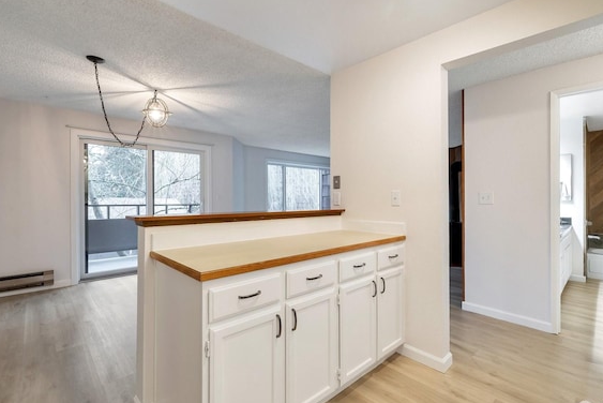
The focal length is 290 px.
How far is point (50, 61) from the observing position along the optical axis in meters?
2.60

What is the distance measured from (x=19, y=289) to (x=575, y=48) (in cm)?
629

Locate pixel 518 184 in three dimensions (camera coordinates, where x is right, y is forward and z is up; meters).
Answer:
(2.04, 2.61, 0.16)

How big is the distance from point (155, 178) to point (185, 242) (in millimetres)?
3733

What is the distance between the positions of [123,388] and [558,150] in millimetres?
3755

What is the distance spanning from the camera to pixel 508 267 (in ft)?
8.75

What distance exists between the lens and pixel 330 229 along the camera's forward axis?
246 cm

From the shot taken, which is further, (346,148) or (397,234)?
(346,148)

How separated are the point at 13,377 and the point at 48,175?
2843mm

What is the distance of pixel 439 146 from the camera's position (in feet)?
6.24

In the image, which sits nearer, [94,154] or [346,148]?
[346,148]

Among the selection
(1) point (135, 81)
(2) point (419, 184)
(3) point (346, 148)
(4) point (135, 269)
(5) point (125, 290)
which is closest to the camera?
(2) point (419, 184)

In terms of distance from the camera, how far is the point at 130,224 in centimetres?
460

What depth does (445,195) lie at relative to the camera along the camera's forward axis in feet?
6.44

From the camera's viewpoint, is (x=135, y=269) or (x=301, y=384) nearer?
(x=301, y=384)

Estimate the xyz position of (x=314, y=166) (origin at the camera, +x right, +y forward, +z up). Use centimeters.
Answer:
(39, 820, 100)

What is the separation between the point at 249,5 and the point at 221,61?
890mm

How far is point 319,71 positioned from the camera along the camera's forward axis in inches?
104

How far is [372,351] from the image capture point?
183 cm

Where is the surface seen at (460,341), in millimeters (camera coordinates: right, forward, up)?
(1292, 2293, -1135)

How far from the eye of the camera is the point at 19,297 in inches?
142

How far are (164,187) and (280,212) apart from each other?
3.61 m

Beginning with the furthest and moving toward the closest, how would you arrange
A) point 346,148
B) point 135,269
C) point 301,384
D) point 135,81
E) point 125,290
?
1. point 135,269
2. point 125,290
3. point 135,81
4. point 346,148
5. point 301,384
